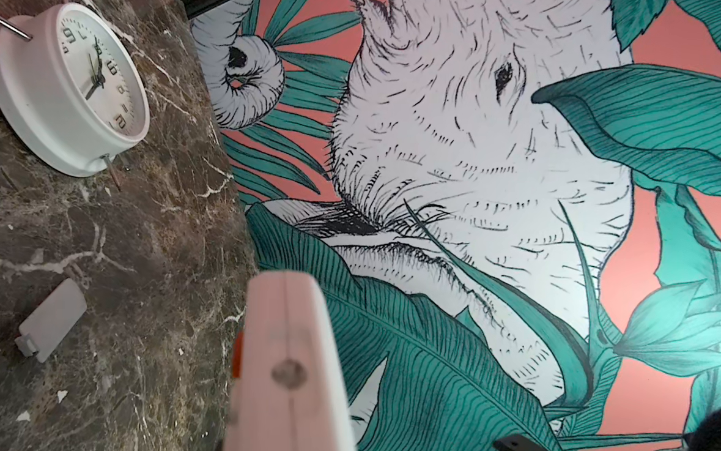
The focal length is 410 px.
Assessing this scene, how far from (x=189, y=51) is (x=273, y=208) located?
11.46 inches

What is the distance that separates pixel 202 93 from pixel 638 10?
0.68 m

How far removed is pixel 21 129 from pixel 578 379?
0.83m

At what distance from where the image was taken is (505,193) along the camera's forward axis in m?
0.74

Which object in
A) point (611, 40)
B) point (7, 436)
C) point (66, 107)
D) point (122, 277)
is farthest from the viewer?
point (611, 40)

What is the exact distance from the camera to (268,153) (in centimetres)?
75.1

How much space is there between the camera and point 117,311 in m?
0.29

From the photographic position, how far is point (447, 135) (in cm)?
74.1

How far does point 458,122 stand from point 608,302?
0.36 metres

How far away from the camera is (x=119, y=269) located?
31.1 centimetres

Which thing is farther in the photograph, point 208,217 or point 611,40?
point 611,40

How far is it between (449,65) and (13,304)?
0.70 meters

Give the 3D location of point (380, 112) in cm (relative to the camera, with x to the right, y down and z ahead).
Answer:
(2.8, -18.5, 74.3)

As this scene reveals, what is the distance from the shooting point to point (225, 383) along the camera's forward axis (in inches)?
17.60

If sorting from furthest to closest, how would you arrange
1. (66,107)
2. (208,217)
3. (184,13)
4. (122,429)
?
(184,13)
(208,217)
(122,429)
(66,107)

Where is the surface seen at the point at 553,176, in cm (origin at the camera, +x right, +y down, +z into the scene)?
(29.8, -7.4, 73.9)

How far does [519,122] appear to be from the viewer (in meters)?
0.74

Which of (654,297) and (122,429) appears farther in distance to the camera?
(654,297)

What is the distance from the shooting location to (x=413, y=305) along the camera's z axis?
760 millimetres

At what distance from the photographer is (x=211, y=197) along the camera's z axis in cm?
55.4

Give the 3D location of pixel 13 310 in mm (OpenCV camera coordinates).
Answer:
(-201, 47, 205)

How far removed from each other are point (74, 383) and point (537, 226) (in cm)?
69.3

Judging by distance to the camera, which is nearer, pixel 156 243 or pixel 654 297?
pixel 156 243
